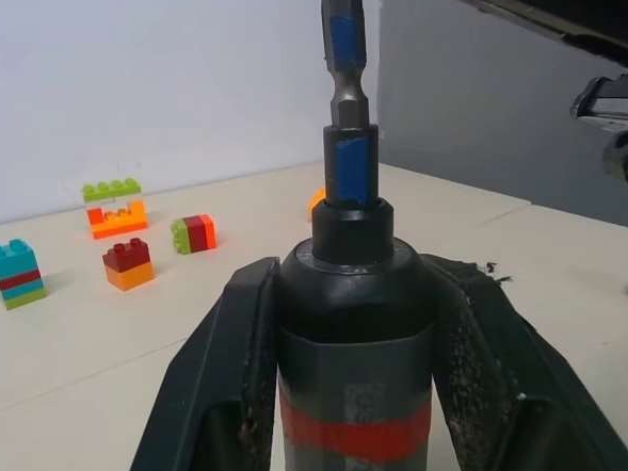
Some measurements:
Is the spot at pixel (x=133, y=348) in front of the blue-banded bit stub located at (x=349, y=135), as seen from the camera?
no
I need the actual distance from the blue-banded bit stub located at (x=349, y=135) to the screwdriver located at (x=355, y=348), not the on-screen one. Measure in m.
Looks like 0.04 m.
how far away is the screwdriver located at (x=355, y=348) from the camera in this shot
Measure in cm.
It's roughly 8 cm from the lens.
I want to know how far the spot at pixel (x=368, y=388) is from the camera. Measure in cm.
It's 8 cm away.
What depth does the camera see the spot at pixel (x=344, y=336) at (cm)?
Depth: 8 cm.
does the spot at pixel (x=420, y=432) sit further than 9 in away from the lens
no
